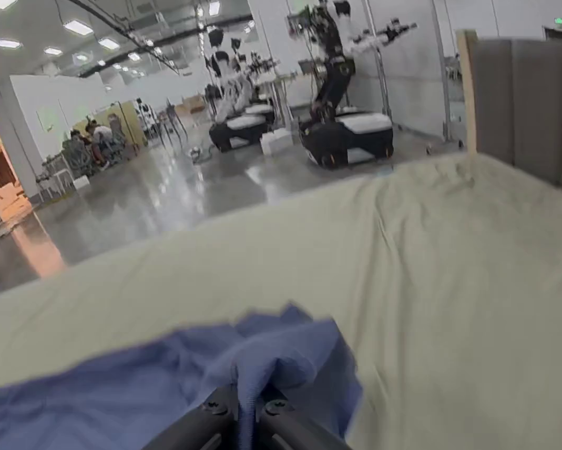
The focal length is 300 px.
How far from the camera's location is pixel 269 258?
52.6 centimetres

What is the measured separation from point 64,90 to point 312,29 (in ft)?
22.456

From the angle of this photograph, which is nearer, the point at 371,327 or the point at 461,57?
the point at 371,327

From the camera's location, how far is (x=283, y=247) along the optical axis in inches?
21.55

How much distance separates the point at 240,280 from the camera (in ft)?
1.580

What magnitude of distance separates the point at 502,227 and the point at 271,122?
3.695 meters

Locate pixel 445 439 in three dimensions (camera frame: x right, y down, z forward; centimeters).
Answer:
(15.5, 18.3, 19.6)

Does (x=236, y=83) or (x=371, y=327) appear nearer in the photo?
(x=371, y=327)

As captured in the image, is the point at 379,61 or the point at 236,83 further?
the point at 236,83

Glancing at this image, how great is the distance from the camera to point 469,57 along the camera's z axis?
684 millimetres

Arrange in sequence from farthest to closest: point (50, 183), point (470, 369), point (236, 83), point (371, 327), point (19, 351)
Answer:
1. point (50, 183)
2. point (236, 83)
3. point (19, 351)
4. point (371, 327)
5. point (470, 369)

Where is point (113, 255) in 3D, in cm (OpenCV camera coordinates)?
(-43.7, 7.0, 69.7)

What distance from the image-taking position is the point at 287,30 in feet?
16.612

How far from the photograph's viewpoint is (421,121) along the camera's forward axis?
2542mm

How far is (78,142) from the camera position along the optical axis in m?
5.258

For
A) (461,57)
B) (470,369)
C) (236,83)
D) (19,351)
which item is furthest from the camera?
(236,83)

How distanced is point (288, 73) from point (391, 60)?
1250 millimetres

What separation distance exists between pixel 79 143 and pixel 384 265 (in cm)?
677.8

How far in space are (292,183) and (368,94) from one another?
6.205 feet

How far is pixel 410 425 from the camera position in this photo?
219mm

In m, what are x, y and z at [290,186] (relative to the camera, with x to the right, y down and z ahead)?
(0.073, -0.291, 2.233)

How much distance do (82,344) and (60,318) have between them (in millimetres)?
145

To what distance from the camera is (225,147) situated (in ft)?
12.173
